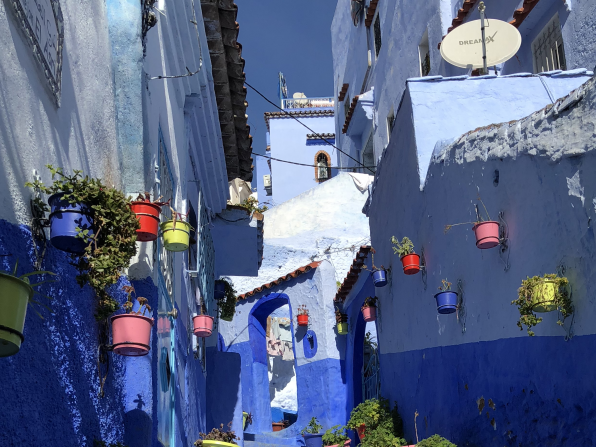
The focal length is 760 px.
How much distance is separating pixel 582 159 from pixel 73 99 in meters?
3.84

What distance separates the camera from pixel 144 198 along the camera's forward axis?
5.77 metres

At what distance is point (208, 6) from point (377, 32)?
13.4 metres

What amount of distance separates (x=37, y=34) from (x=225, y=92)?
6.40 m

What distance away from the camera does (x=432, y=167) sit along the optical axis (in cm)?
978

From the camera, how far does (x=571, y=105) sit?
6.07 metres

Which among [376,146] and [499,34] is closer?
[499,34]

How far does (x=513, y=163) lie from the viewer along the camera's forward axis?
7215 millimetres

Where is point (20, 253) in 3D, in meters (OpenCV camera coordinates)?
(-1.45, 0.16, 4.03)

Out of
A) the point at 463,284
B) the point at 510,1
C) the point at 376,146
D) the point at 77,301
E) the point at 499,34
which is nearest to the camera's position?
the point at 77,301

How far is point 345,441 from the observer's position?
53.5 feet

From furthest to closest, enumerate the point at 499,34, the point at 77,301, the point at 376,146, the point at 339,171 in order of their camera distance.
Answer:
1. the point at 339,171
2. the point at 376,146
3. the point at 499,34
4. the point at 77,301

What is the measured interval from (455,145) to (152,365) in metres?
4.45

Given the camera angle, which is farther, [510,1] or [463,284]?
[510,1]

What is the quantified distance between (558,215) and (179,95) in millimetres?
4799

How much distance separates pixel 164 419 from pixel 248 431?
13256 mm

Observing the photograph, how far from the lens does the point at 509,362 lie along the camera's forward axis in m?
7.31

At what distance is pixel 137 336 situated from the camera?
5219mm

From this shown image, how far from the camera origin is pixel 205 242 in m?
12.6

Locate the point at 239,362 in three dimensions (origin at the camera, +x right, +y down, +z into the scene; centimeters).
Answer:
(-116, 276, 1517)

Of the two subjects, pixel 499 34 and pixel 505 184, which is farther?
pixel 499 34

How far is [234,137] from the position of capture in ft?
40.5

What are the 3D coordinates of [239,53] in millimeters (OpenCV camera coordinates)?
(-777, -2262, 10149)
